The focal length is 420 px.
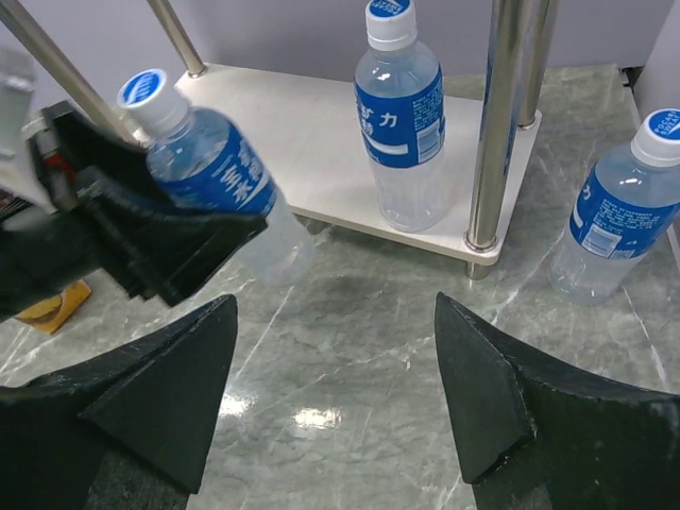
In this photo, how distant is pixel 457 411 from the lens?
0.377 ft

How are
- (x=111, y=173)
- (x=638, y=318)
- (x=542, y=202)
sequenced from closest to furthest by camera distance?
(x=111, y=173), (x=638, y=318), (x=542, y=202)

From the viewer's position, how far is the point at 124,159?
0.916ft

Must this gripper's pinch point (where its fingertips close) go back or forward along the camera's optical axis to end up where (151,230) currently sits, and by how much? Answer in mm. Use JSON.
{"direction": "forward", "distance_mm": 87}

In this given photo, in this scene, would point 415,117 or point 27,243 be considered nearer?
point 27,243

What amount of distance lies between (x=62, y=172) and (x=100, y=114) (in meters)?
0.33

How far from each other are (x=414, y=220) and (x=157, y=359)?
328mm

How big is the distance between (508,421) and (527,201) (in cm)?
44.6

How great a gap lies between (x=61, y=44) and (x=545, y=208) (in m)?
0.75

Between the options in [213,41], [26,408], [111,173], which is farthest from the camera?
[213,41]

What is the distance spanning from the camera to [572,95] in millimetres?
544

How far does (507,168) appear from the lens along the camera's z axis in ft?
0.96

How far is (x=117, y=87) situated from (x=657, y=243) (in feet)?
2.66

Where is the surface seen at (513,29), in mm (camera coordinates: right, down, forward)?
(82, -111, 205)

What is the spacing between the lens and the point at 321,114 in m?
0.52

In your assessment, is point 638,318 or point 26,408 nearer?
point 26,408

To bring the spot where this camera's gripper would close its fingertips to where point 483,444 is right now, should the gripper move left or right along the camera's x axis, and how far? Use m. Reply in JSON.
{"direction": "right", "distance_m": 0.036}

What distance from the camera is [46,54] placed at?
42.6 centimetres

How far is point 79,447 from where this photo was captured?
0.209 ft

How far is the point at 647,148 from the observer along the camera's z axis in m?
0.26

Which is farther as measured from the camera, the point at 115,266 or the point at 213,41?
the point at 213,41

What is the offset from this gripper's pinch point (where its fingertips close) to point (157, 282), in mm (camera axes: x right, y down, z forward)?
(-109, -1, 100)

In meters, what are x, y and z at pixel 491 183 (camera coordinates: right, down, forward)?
(0.105, -0.051, 0.304)

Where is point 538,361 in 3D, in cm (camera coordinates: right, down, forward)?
(3.9, 2.3, 8.6)

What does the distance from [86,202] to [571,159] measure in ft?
1.63

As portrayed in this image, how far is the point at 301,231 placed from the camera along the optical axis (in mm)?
359

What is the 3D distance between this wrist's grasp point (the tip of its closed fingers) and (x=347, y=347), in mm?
292
